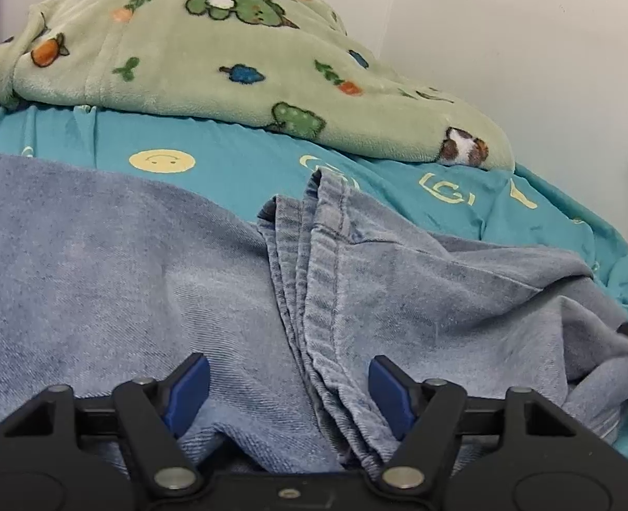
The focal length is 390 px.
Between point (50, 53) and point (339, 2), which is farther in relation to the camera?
point (339, 2)

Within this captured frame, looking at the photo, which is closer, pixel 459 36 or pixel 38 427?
pixel 38 427

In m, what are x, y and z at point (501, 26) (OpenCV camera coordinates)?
(0.464, -0.559, 0.743)

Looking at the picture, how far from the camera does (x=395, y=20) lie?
1.094 metres

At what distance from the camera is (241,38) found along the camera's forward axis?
1.637 ft

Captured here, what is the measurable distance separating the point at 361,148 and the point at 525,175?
1.498 ft

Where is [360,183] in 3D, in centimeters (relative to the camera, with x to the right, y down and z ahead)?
(5.6, -8.5, 45.2)

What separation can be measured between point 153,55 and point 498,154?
54.6cm

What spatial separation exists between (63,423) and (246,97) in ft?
1.540

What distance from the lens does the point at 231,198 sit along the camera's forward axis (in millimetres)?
323

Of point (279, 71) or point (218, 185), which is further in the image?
point (279, 71)

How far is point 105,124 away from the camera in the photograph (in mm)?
406

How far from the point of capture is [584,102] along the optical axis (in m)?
0.598

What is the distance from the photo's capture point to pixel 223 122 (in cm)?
47.4

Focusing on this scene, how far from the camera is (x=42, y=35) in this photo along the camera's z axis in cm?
40.5

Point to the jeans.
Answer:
(72, 271)

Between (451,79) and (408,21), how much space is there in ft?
0.950

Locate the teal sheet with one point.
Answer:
[240,160]

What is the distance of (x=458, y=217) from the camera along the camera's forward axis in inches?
16.92
